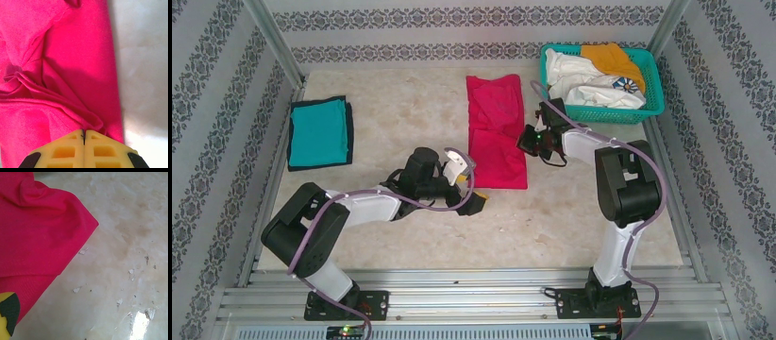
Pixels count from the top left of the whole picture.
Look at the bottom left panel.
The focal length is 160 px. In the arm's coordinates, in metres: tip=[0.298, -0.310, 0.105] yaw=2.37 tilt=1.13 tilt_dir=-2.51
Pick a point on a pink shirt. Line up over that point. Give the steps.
Pink shirt: pixel (14, 234)
Spot straight below the gripper: (69, 327)
Error right in the image ≈ -0.076 m
Error up in the image ≈ 0.087 m
Image right, in the arm's axes = (cos(yaw), sin(yaw)) = (cos(2.37), sin(2.37)) = (-0.717, 0.697)
Image up, in the arm's axes = (-sin(yaw), cos(yaw)) = (-0.697, -0.717)
Move = error right * image right + error up * image up = -0.076 * (-0.717, 0.697) + 0.087 * (-0.697, -0.717) = (-0.006, -0.115) m
Target = tip + move = (0.298, -0.310) + (-0.006, -0.115) = (0.292, -0.425) m
Length of the move = sqrt((-0.006)^2 + (-0.115)^2) = 0.115 m
Lined up to begin with (within 0.02 m)? 0.115 >= 0.02, so no
